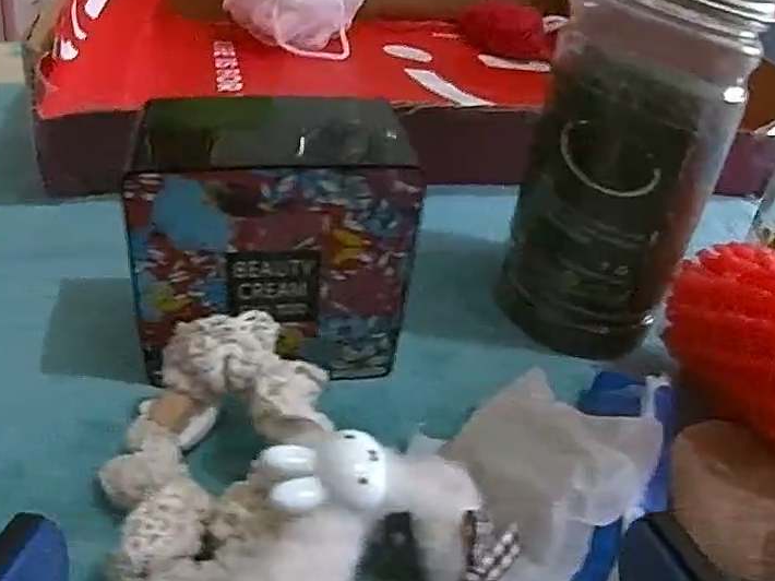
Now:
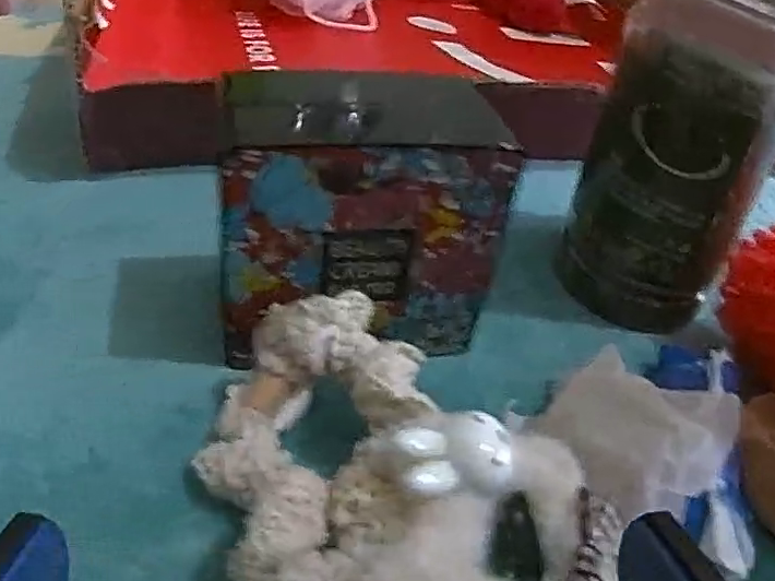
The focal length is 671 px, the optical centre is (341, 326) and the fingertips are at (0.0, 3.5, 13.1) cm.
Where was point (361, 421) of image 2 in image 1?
[259, 439]
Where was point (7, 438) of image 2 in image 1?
out of view
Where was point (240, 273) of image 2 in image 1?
[150, 292]
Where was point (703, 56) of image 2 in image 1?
[633, 69]
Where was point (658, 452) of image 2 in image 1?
[568, 479]
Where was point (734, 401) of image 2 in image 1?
[657, 427]
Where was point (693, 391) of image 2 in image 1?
[620, 417]
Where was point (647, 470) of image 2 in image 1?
[554, 497]
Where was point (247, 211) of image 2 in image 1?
[149, 232]
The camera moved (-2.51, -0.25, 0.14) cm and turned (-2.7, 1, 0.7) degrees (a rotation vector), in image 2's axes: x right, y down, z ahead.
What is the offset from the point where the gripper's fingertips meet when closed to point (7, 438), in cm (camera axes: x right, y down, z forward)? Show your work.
Match in image 1: out of view, so can't triangulate
Estimated depth ~ 14.8 cm
Right of the camera ~ -8.2 cm
Down from the camera ~ 2.7 cm
From the fingertips = (right, down, depth) - fingertips = (-8.2, 2.7, 14.8) - (0.0, 3.5, 13.1) = (-8.2, -0.8, 1.7) cm
Between the fingers? no
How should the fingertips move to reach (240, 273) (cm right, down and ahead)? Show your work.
Match in image 1: (150, 292)
Lens distortion: small
With the camera's turn undone = (150, 292) rotated by (2.7, -1, -0.7) degrees = (136, 262)
Shift in x = 136 - 240 = -104 px
Pixels from centre = 136 - 341 = -205 px
Depth = (focal length * move right - pixels from centre * move ahead) / shift = (671 * (-2.51) - (-205) * 0.14) / (-104) = (-1684.21 - (-28.7)) / (-104) = -1655.51 / (-104) = 15.9 cm
Right of the camera = (x - centre x) * depth / focal length = (240 - 341) * 15.9 / 671 = -2.4 cm
Down from the camera = (y - centre y) * depth / focal length = (273 - 326) * 15.9 / 671 = -1.3 cm
From the fingertips = (right, down, depth) - fingertips = (-2.4, -1.3, 15.9) - (0.0, 3.5, 13.1) = (-2.4, -4.8, 2.8) cm
Between the fingers? no
